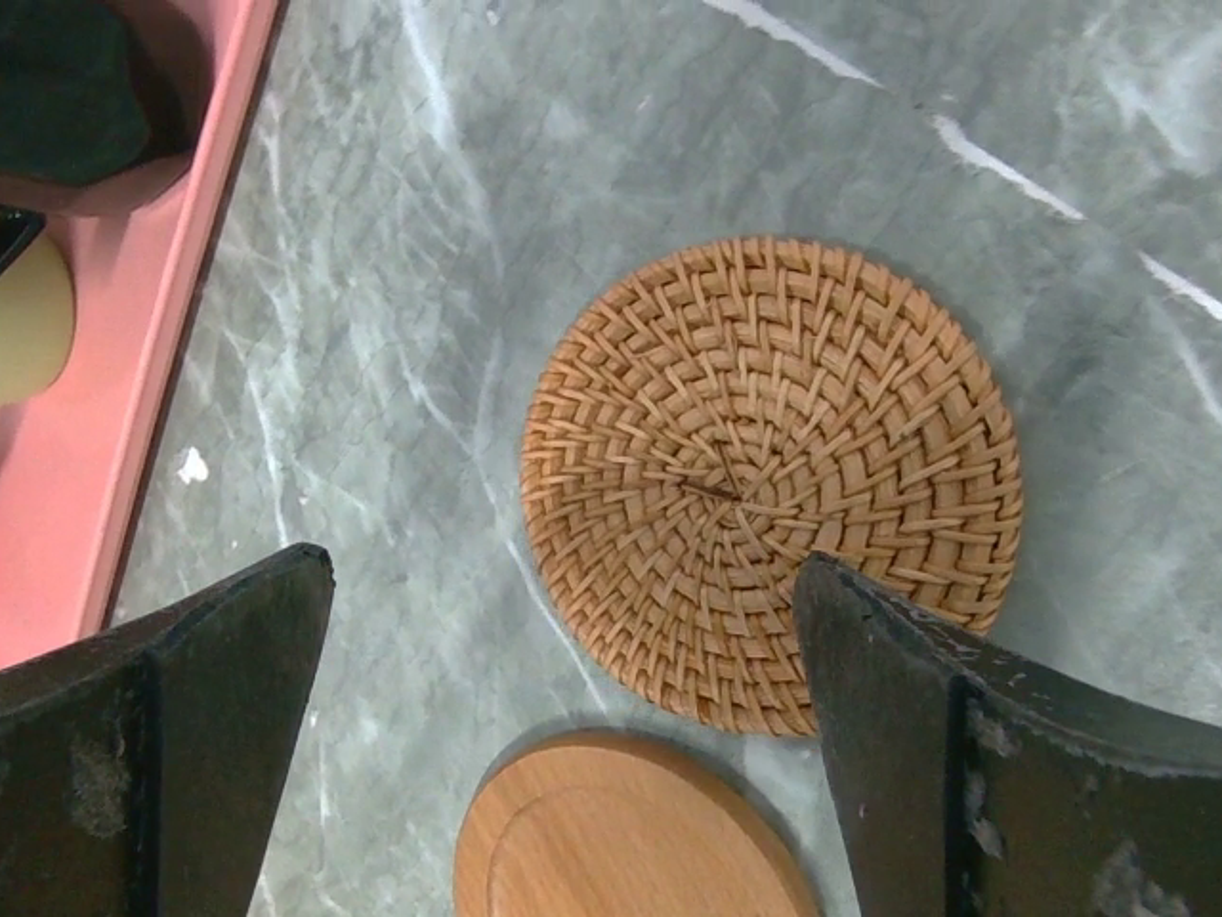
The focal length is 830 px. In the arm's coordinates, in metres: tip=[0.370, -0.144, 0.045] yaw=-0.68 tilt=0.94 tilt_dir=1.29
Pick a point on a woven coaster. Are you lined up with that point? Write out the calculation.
Woven coaster: pixel (770, 419)
Going straight down, the gripper lands at: (615, 544)
Gap right in the image ≈ 0.032 m
Gap up in the image ≈ 0.026 m
Image right, in the arm's axes = (cos(yaw), sin(yaw)) = (cos(-0.68), sin(-0.68)) = (0.778, -0.629)
Image up, in the arm's axes = (-sin(yaw), cos(yaw)) = (0.629, 0.778)
Move = gap right × image right + gap up × image up = 0.032 × (0.778, -0.629) + 0.026 × (0.629, 0.778) = (0.041, 0.000) m
Target = tip + move = (0.370, -0.144) + (0.041, 0.000) = (0.411, -0.144) m
Length of the move = √(0.041² + 0.000²) = 0.041 m
Lined up (within 0.02 m)? 0.041 ≥ 0.02, so no
